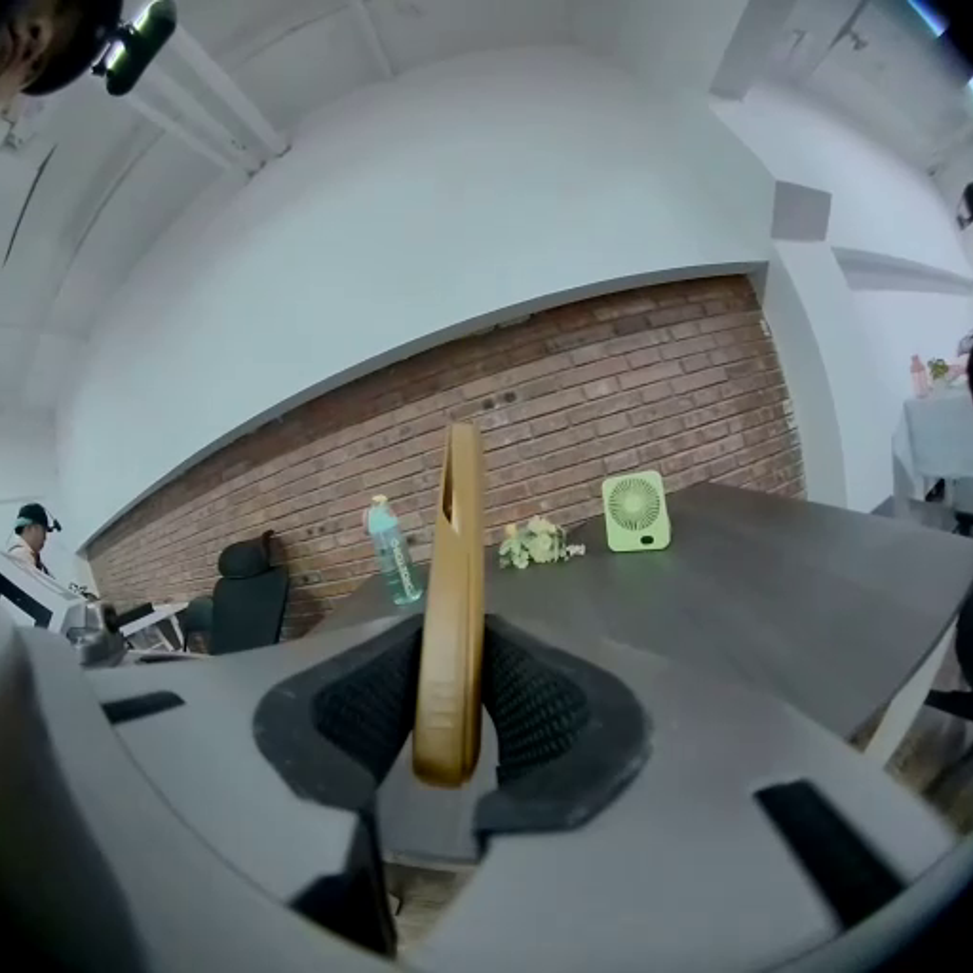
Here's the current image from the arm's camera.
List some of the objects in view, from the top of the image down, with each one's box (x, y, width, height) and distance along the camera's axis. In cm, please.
- green fan: [602, 471, 69, 80]; 56.2 cm
- clear plastic bottle: [365, 494, 57, 110]; 66.7 cm
- white flower bunch: [500, 517, 85, 51]; 66.8 cm
- black office chair: [209, 532, 80, 124]; 88.5 cm

